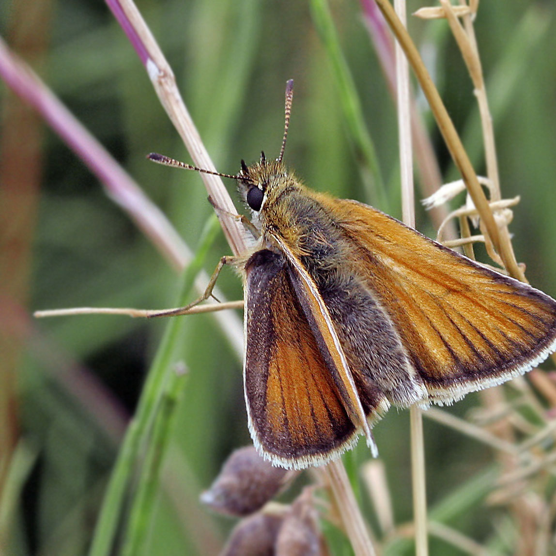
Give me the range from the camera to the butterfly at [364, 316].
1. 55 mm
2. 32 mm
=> 1
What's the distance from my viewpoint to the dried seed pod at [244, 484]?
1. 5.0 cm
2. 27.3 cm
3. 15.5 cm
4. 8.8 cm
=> 1
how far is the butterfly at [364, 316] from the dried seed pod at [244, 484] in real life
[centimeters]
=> 1.0 cm
